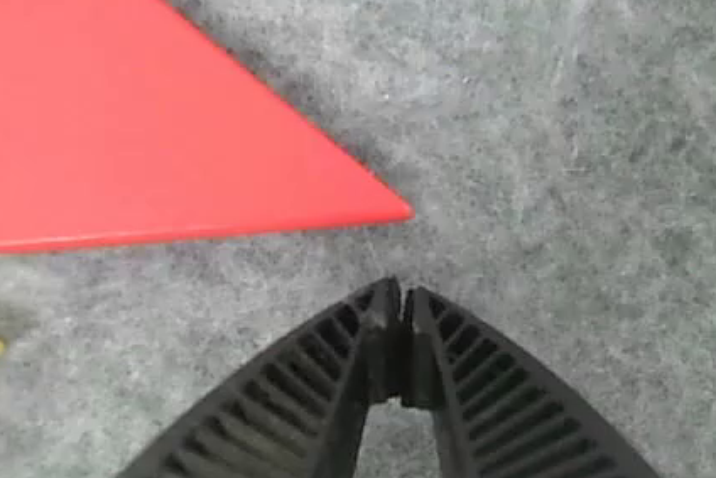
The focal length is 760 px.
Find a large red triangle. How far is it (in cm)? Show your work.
Location: (124, 115)
Edges: (27, 251), (205, 37)
Size in pixels = √((205 − 27)² + (251 − 37)²) = 278 px
Real size ≈ 4.4 cm
Depth = focal length × real size ÷ size in pixels = 760 × 4.4 ÷ 278 = 12.0 cm
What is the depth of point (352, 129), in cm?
13.9
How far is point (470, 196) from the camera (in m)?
0.140
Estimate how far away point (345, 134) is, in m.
0.139
